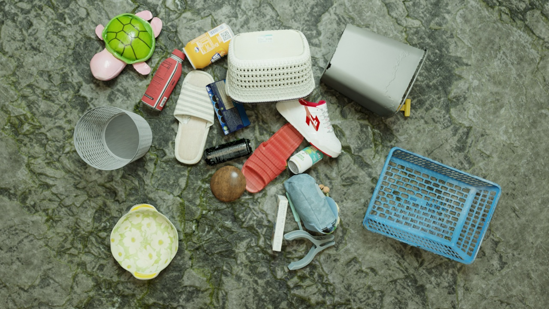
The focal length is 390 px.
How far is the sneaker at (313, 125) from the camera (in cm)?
112.8
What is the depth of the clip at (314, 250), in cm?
119.2
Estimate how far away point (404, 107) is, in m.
1.17
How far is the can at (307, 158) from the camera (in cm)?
114.7
